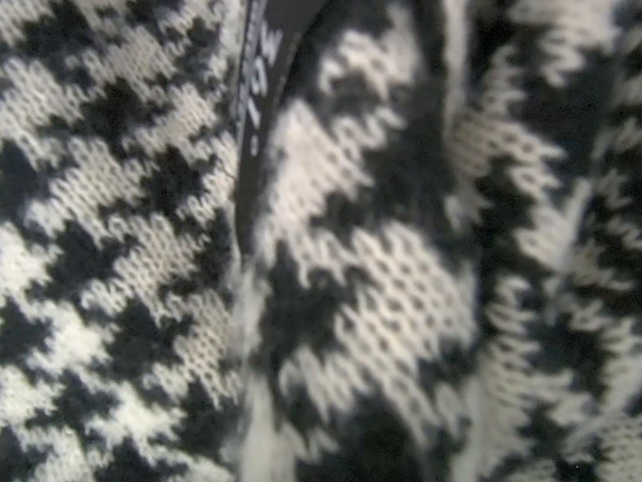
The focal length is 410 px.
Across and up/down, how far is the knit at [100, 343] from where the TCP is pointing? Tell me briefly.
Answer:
About 7.1 cm left and 0.7 cm up.
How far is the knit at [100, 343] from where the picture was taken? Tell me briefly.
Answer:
Approximately 12.5 cm.
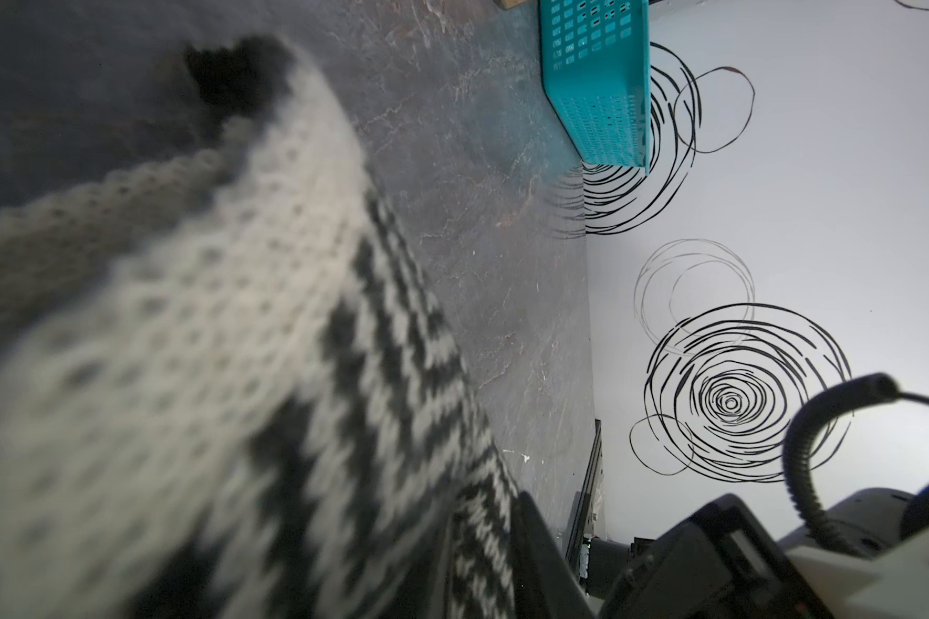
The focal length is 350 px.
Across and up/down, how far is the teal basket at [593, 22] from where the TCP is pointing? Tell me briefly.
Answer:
About 10.9 cm right and 16.3 cm up.
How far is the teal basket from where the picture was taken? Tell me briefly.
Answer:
Approximately 33.6 cm.
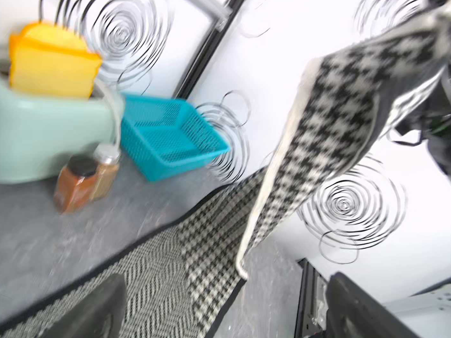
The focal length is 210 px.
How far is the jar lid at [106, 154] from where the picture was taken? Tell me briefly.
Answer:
Approximately 39.7 cm.
